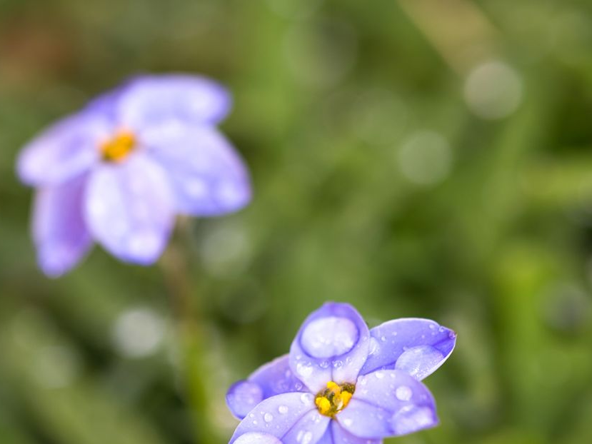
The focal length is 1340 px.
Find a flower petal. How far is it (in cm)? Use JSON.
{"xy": [173, 100], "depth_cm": 18.2}
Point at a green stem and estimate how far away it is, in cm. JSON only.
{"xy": [192, 350], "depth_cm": 20.1}
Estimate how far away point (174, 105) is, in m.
0.18
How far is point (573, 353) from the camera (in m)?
0.21
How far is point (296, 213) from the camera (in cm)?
25.0
